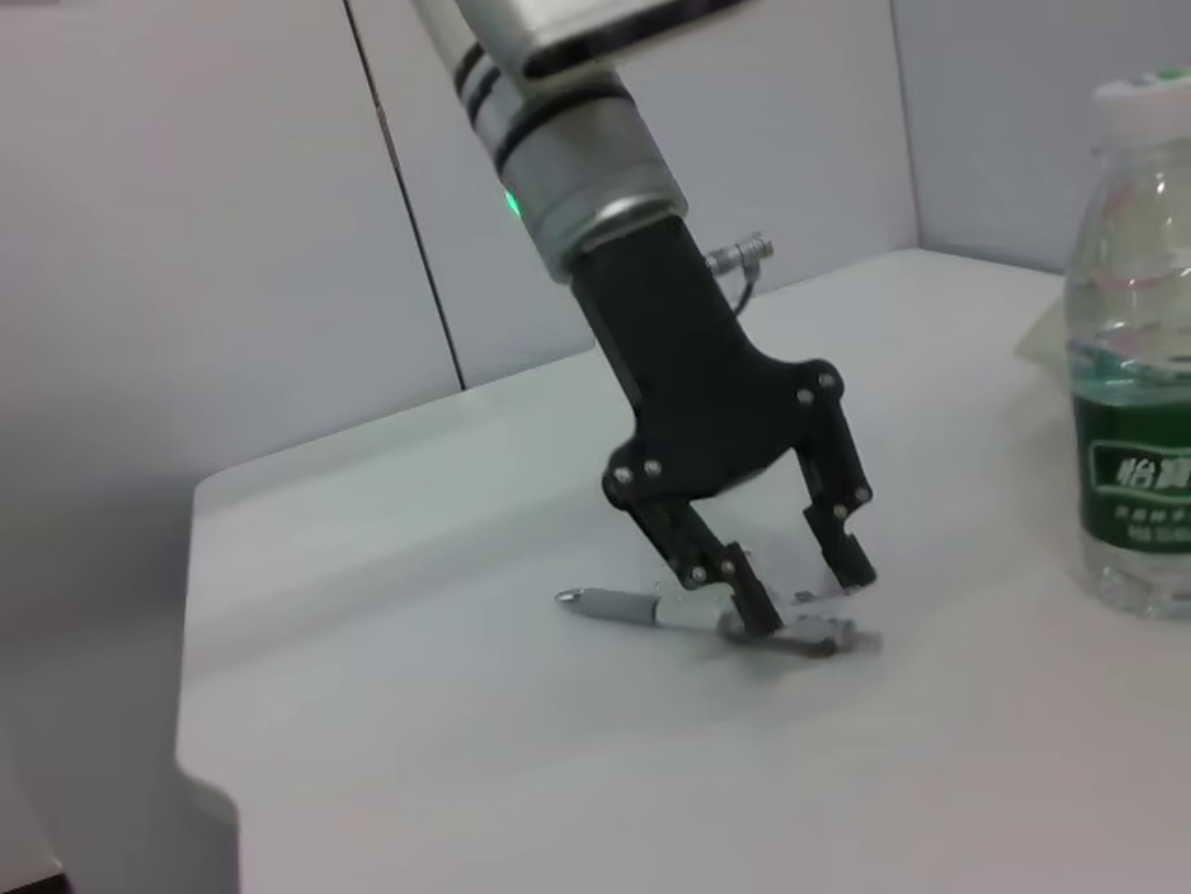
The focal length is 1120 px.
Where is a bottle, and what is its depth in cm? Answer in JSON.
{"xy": [1130, 261], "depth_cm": 35.9}
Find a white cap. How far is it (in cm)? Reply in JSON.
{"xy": [1147, 110], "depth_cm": 33.9}
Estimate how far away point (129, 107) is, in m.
0.75
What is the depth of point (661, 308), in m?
0.37
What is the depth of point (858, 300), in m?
0.86
